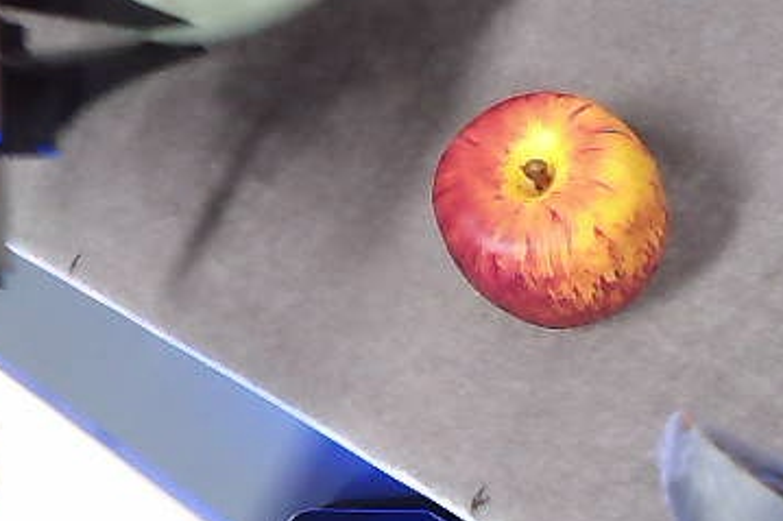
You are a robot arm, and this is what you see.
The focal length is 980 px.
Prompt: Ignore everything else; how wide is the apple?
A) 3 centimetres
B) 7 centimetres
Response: B

